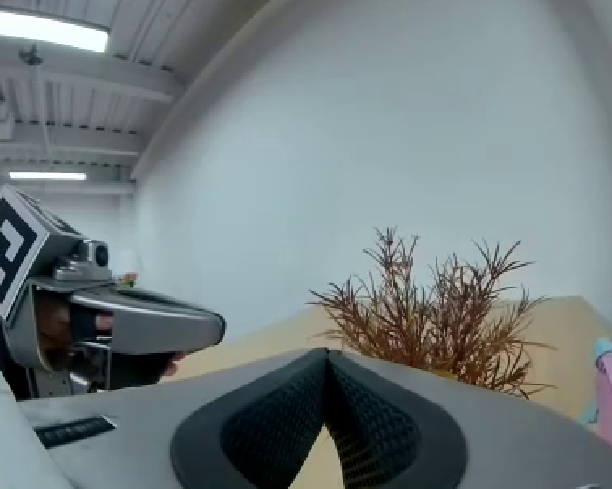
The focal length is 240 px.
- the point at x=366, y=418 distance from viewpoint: 0.08 m
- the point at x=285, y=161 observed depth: 1.35 m
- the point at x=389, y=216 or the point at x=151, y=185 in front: the point at x=389, y=216
